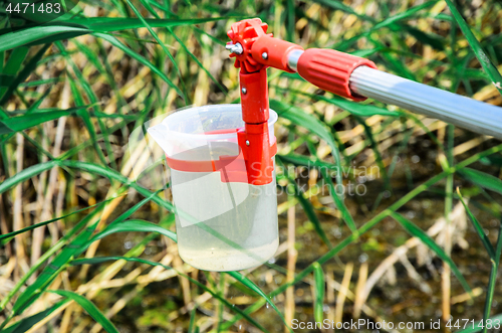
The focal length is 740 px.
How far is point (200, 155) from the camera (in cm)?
68.9
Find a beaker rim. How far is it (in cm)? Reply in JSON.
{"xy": [209, 109], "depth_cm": 75.2}
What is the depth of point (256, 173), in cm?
69.0
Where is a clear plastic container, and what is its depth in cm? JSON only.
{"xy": [217, 201], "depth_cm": 71.8}
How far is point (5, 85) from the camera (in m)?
0.764
